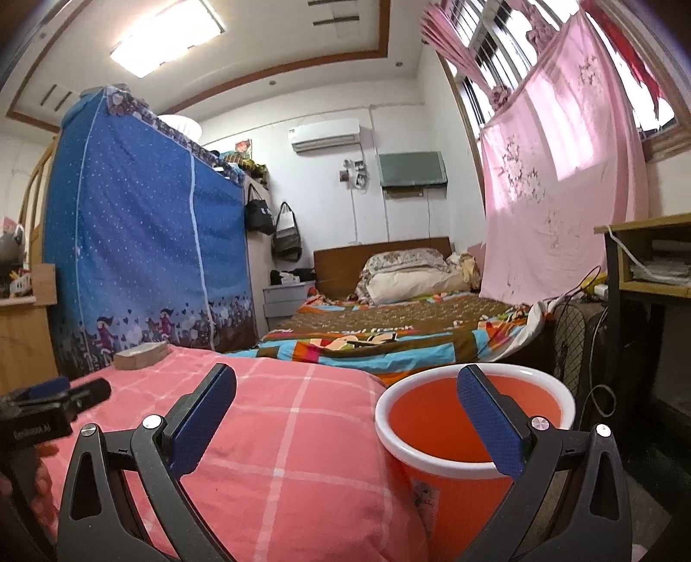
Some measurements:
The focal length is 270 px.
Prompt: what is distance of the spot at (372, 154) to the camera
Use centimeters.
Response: 269 cm

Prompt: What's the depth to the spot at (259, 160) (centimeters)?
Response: 283 cm

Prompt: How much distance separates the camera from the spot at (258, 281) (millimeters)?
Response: 2339 mm

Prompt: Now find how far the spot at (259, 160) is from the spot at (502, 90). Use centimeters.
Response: 267 cm

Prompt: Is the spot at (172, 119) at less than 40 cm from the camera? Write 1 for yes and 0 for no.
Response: 0

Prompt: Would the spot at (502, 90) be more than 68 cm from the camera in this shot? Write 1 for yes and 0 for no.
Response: 1

